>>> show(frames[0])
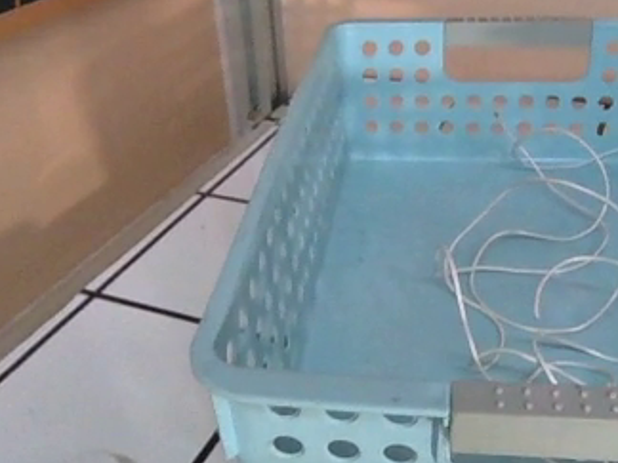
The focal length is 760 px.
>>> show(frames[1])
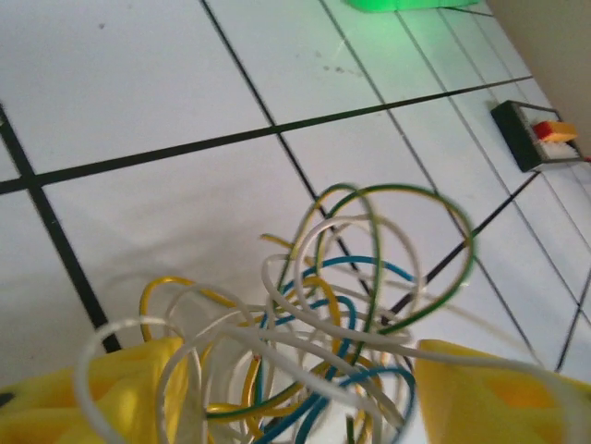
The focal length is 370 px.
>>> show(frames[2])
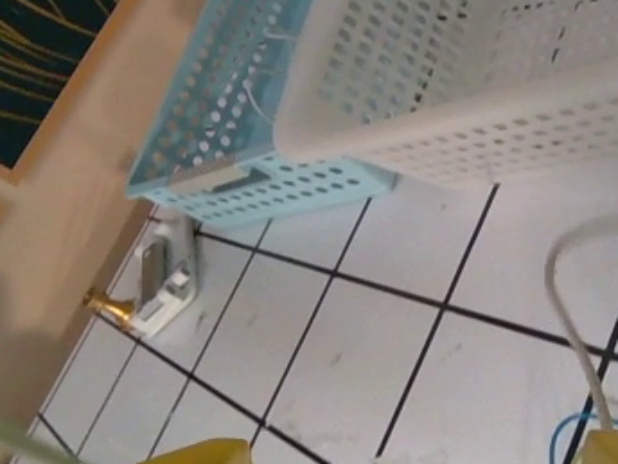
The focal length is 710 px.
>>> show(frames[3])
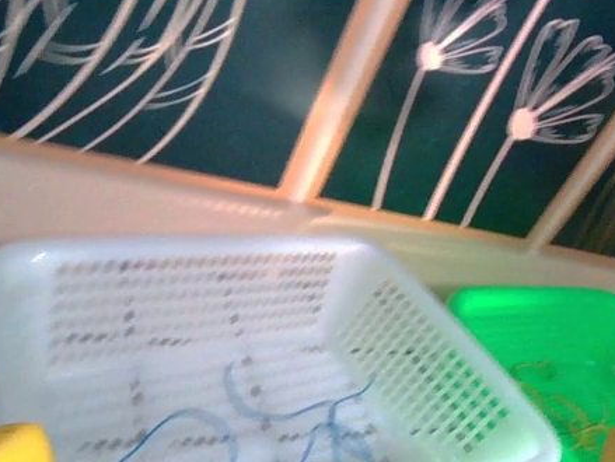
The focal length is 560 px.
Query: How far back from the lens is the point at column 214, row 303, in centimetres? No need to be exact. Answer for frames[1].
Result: 12 cm.
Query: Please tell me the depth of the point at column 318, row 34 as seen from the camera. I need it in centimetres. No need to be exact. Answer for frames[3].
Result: 46 cm.
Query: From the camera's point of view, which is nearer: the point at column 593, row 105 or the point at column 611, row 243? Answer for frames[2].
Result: The point at column 593, row 105.
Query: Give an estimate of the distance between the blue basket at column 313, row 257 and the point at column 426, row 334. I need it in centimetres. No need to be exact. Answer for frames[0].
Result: 6 cm.
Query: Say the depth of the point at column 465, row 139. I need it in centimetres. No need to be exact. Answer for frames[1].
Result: 29 cm.
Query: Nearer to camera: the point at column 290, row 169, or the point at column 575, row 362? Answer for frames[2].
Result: The point at column 575, row 362.
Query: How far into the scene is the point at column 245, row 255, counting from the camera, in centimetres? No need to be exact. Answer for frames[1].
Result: 14 cm.
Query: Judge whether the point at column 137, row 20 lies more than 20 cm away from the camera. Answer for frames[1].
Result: No.
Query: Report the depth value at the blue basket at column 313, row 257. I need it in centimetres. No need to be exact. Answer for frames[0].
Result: 34 cm.
